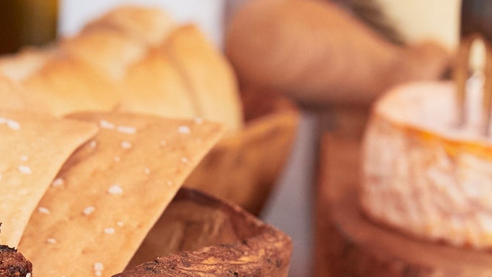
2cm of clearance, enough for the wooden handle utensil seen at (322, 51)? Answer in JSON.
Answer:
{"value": false}
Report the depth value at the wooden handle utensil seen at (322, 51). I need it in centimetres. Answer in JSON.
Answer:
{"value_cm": 86.6}
